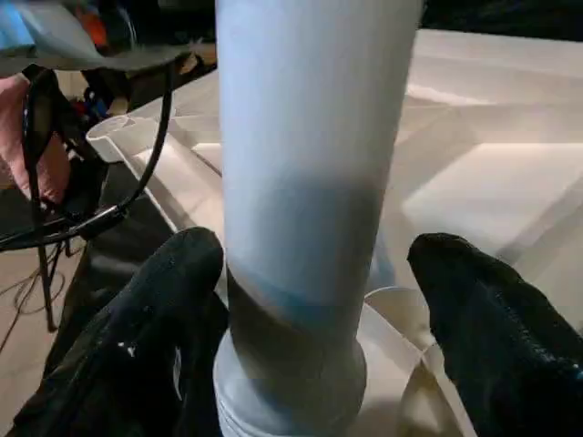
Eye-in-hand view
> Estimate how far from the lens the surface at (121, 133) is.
Approximately 44.3 centimetres.
